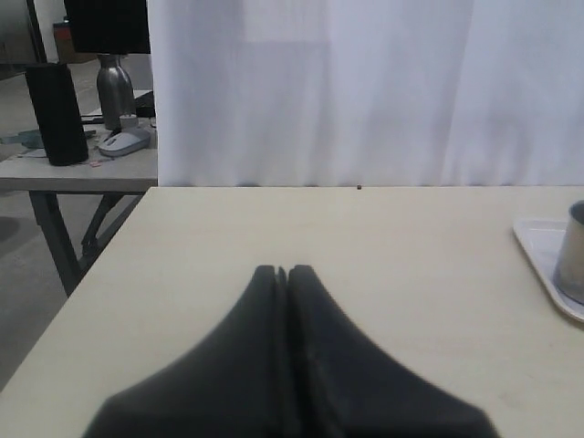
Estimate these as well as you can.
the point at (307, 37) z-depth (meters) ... 0.580
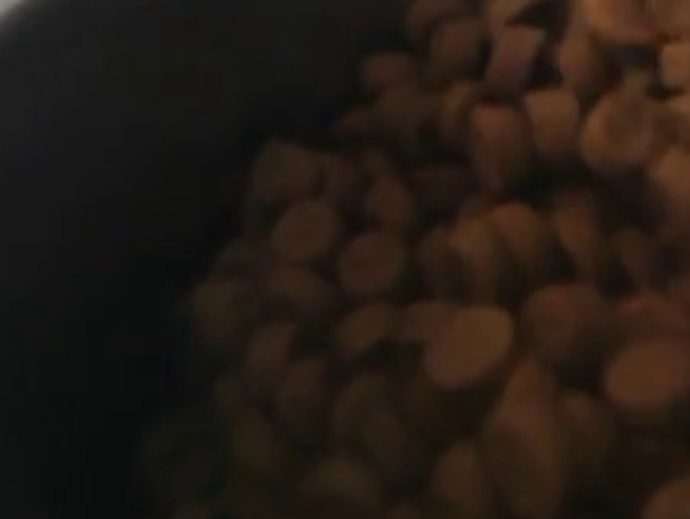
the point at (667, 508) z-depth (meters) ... 0.074
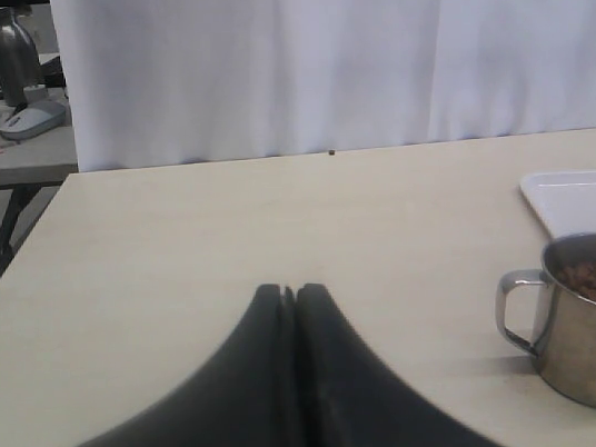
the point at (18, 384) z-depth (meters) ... 0.384
